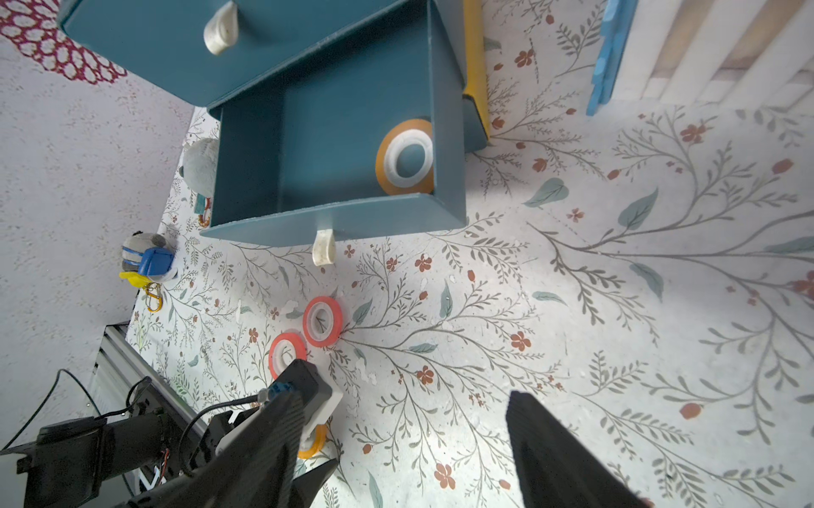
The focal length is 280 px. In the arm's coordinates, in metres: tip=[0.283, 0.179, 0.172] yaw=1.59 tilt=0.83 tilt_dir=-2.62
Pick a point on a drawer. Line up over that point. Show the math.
Drawer: at (306, 128)
Spot straight below the gripper: (497, 359)
Error right in the picture ≈ -0.140 m
Error up in the picture ≈ 0.190 m
Picture right, in the arm's axes = (cos(yaw), sin(yaw)) = (cos(1.59), sin(1.59)) = (-0.019, 1.000)
Picture up, in the arm's axes = (-sin(yaw), cos(yaw)) = (-1.000, -0.019)
Move = error right × picture right + error up × picture up = -0.140 × (-0.019, 1.000) + 0.190 × (-1.000, -0.019) = (-0.187, -0.144) m
Goal = tip + move = (0.283, 0.179) + (-0.187, -0.144) = (0.096, 0.035) m
Distance to move = √((-0.187)² + (-0.144)²) = 0.236 m
Already lined up (within 0.02 m)? 0.236 ≥ 0.02, so no
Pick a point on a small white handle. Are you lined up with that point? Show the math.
Small white handle: at (221, 27)
Spot straight below the gripper: (497, 359)
Error right in the picture ≈ -0.082 m
Error up in the picture ≈ 0.156 m
Picture right, in the arm's axes = (cos(yaw), sin(yaw)) = (cos(1.59), sin(1.59)) = (-0.019, 1.000)
Picture up, in the arm's axes = (-sin(yaw), cos(yaw)) = (-1.000, -0.019)
Move = error right × picture right + error up × picture up = -0.082 × (-0.019, 1.000) + 0.156 × (-1.000, -0.019) = (-0.154, -0.085) m
Goal = tip + move = (0.283, 0.179) + (-0.154, -0.085) = (0.129, 0.094) m
Distance to move = √((-0.154)² + (-0.085)²) = 0.176 m
Lined up (within 0.02 m)? 0.176 ≥ 0.02, so no
